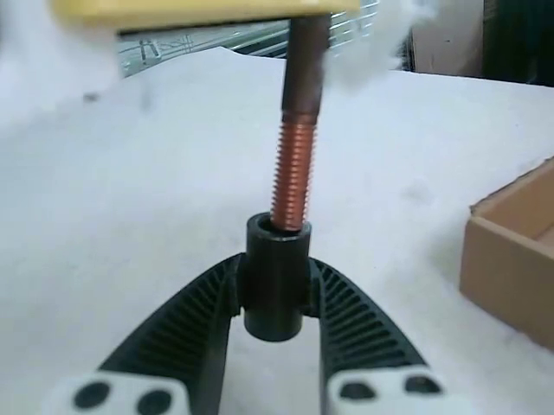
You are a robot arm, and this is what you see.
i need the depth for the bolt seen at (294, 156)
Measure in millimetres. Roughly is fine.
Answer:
98 mm
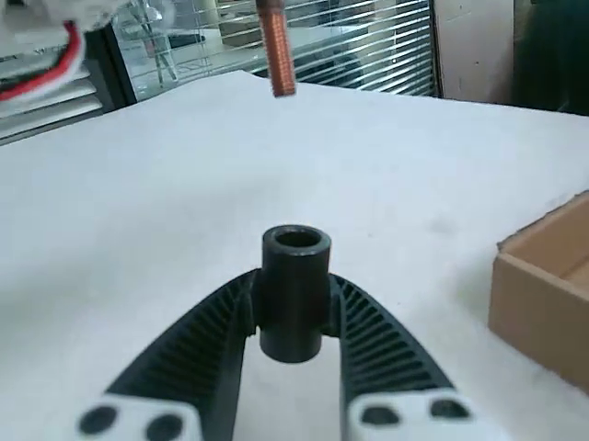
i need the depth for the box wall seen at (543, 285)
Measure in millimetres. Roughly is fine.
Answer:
144 mm
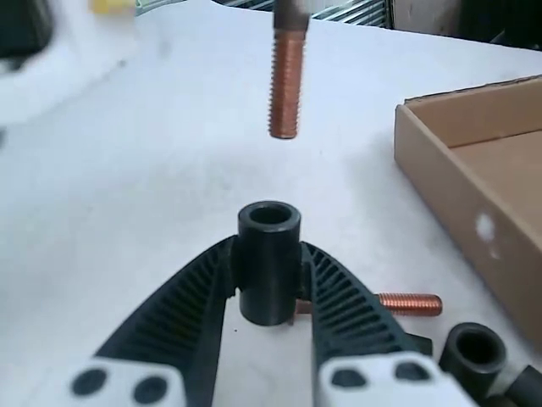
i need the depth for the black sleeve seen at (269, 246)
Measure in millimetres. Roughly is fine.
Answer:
115 mm
